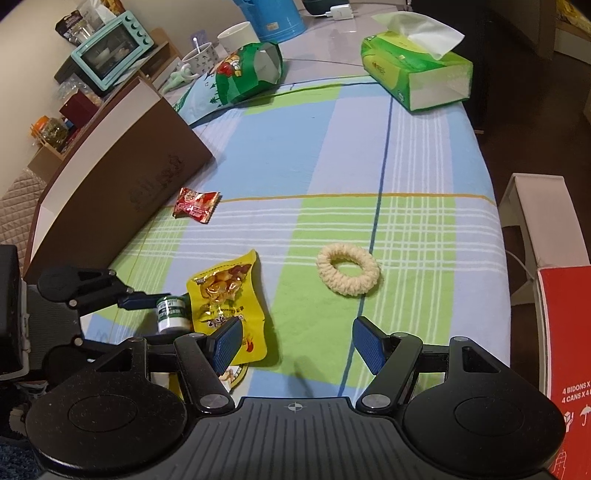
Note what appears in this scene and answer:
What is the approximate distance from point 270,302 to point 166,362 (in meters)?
0.162

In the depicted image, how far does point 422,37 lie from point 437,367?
349 mm

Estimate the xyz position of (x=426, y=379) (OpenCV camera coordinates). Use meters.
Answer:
(0.091, 0.085, 0.161)

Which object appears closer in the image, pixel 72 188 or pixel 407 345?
pixel 407 345

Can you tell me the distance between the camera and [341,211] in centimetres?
25.4

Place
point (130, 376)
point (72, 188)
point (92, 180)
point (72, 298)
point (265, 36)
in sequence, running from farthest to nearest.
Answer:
point (265, 36), point (72, 188), point (92, 180), point (72, 298), point (130, 376)

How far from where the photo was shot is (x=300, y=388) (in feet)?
0.652

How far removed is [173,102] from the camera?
0.559m

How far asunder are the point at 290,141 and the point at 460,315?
0.880 ft

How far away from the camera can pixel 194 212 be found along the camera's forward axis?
31.1 cm

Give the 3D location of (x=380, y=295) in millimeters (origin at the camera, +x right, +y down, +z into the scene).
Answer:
(68, 31, 210)

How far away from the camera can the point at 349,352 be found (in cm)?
19.9

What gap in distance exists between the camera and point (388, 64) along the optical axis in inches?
9.85

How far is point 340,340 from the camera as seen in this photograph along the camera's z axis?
20.5 centimetres

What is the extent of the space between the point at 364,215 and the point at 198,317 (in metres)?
0.178

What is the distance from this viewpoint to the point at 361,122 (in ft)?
0.972

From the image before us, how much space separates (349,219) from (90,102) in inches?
47.59

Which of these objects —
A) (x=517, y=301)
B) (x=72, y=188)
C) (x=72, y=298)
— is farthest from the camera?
(x=517, y=301)

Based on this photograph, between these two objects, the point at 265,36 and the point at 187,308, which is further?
the point at 265,36

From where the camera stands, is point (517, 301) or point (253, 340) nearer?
point (253, 340)

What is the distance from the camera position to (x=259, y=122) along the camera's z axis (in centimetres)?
36.1

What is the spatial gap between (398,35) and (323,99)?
0.145m

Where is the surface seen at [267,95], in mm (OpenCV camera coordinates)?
(-44, -257, 389)
